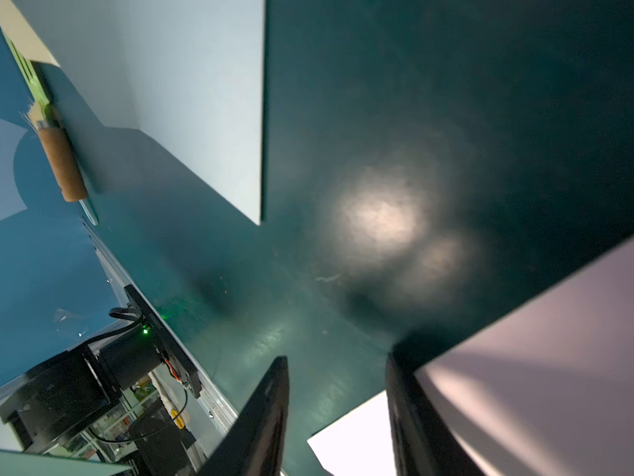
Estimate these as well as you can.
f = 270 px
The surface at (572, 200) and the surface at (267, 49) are 8.2 cm apart.
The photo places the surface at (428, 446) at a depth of 6.5 cm.
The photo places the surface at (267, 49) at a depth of 7.7 cm.
